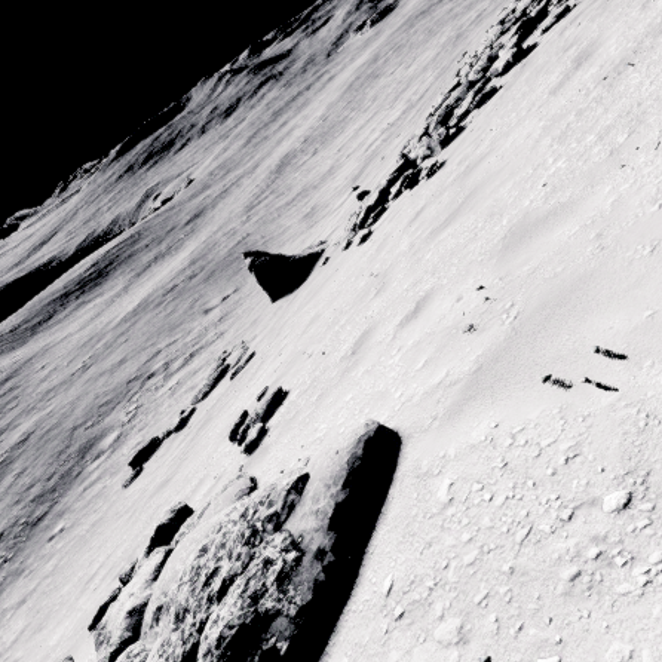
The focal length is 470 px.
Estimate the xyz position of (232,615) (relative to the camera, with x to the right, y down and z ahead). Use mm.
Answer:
(-610, 1725, 2851)

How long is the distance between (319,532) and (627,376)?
6.26 ft

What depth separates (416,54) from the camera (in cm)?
4164

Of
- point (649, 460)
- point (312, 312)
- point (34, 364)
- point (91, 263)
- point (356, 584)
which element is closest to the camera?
point (649, 460)

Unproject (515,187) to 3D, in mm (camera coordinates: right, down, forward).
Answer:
(2059, -1622, 5549)

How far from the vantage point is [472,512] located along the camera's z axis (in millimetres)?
2365

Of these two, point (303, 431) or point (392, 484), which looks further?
point (303, 431)

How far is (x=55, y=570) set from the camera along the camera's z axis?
13.2m

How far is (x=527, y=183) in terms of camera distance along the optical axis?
17.5 feet

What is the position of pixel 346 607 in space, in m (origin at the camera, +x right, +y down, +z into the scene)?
(0.07, 1.50, 2.60)

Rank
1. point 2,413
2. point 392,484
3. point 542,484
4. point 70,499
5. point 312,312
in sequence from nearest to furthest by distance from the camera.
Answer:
point 542,484 < point 392,484 < point 312,312 < point 70,499 < point 2,413

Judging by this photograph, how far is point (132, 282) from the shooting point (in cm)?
4870

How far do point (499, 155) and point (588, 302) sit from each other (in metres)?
5.11

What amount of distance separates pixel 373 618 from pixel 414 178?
10.7 m

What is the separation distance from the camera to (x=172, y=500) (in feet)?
30.6

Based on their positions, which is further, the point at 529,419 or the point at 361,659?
the point at 529,419

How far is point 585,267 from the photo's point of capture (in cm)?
320

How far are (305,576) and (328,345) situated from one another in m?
4.91

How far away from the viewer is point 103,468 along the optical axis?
17682 millimetres

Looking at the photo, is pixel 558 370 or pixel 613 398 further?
pixel 558 370

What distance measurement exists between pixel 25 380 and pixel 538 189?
1595 inches

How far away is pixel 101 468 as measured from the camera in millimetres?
17798

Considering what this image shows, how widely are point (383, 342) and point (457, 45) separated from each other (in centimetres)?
3384
